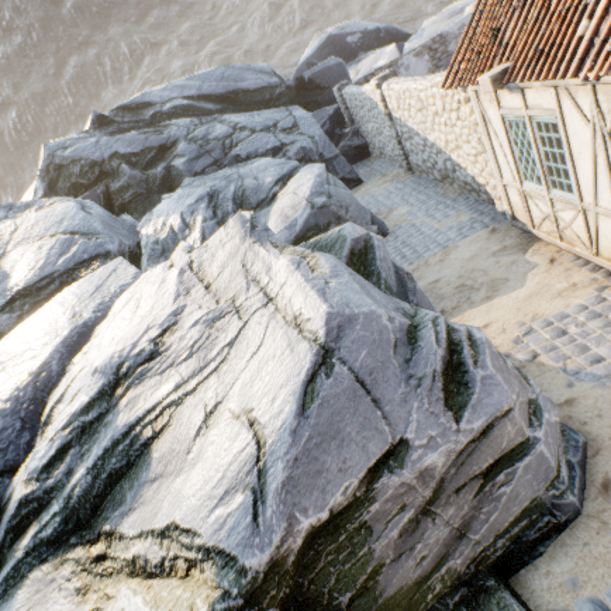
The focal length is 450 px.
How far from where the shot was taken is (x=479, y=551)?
13.0 feet

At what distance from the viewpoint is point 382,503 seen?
127 inches

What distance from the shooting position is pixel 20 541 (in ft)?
14.1

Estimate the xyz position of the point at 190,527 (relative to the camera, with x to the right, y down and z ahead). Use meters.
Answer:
(-0.83, 1.58, 3.13)

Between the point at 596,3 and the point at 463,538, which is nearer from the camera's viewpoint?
the point at 463,538

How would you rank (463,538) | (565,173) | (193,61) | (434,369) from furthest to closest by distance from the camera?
(193,61) → (565,173) → (463,538) → (434,369)

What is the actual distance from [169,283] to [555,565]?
4927 mm

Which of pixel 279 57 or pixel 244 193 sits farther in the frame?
pixel 279 57

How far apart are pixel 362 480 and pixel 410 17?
56.9 m

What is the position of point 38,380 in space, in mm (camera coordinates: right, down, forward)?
(-3797, 1068, 6016)

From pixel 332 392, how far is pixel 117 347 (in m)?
2.88

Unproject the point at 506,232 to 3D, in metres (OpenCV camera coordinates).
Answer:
(4.01, -1.47, 9.65)

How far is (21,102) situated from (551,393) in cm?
9376

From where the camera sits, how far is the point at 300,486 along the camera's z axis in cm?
293

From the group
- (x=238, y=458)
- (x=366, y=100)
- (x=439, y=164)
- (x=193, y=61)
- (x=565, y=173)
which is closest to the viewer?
(x=238, y=458)

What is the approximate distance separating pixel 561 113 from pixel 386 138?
1087 centimetres

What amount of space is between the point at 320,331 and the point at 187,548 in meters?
1.84

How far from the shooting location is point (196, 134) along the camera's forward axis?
59.2 feet

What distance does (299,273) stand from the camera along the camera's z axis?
14.3 feet

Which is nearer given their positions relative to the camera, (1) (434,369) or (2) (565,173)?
(1) (434,369)

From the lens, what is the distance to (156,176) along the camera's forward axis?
17.0 metres

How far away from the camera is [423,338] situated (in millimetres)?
3763

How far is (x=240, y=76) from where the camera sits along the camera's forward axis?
855 inches
